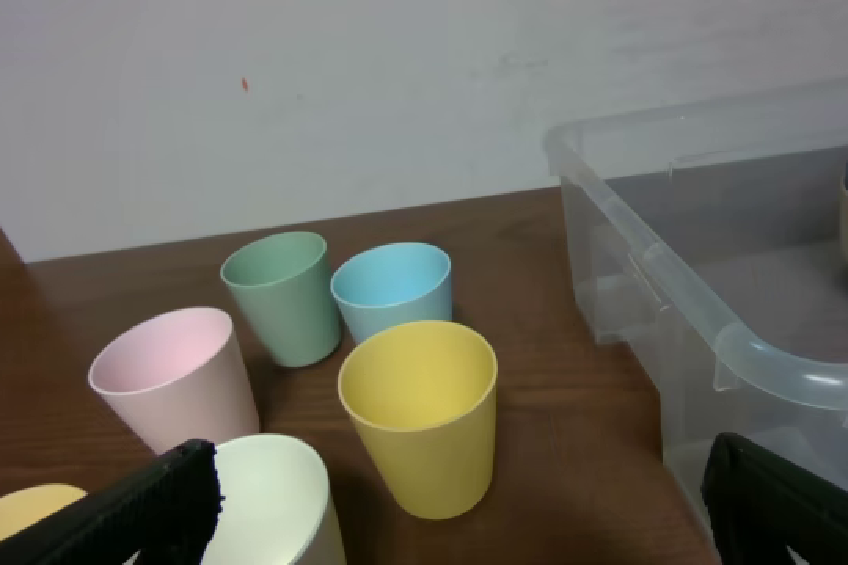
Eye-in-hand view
### Are your fingers closer to the container at x=790, y=361 or the yellow cup at x=418, y=375?
container

